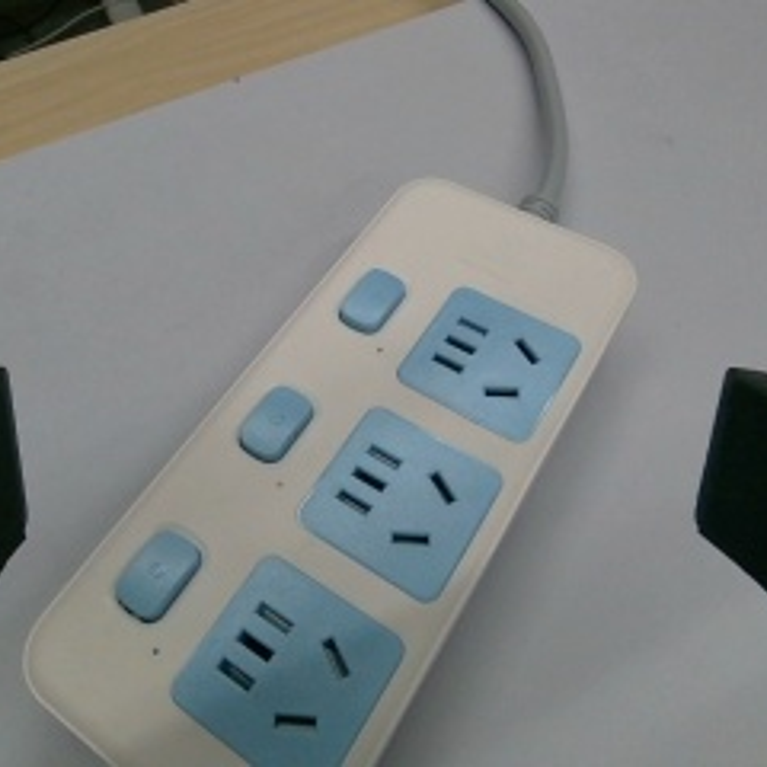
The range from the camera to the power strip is 0.135 metres.
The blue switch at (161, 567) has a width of 0.012 metres.
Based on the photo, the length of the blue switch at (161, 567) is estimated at 0.018 metres.
